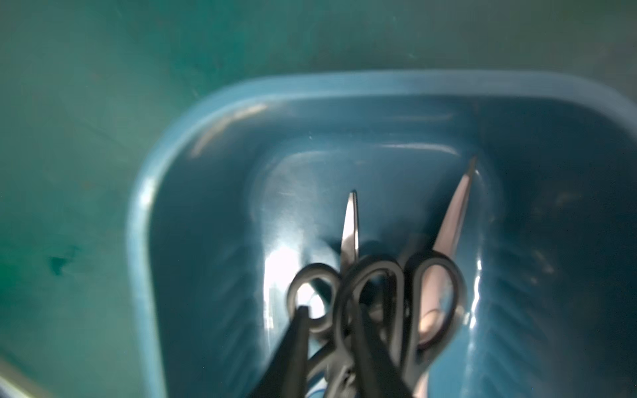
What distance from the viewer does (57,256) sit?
0.15m

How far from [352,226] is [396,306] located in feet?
0.15

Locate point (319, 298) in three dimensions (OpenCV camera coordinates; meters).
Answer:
(0.001, 0.058, 0.139)

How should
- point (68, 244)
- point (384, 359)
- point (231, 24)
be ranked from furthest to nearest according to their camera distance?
1. point (68, 244)
2. point (231, 24)
3. point (384, 359)

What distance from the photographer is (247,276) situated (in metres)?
0.13

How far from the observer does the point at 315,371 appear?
0.328 feet

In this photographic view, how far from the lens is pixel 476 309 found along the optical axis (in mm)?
140

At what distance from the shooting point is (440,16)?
12.1 cm

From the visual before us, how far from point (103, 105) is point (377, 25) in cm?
16.4

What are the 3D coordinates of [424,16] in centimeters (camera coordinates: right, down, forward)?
(5.8, -9.1, 12.1)

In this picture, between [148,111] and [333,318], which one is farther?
[148,111]

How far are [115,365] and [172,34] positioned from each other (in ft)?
0.69

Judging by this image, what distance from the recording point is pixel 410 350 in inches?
3.87

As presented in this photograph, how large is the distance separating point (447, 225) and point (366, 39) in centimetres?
10.6

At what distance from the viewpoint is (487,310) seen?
137mm

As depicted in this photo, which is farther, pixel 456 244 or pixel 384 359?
pixel 456 244

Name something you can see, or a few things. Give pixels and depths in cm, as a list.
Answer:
- black-handled scissors (373, 272): 10.0 cm

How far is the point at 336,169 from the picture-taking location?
5.07 inches
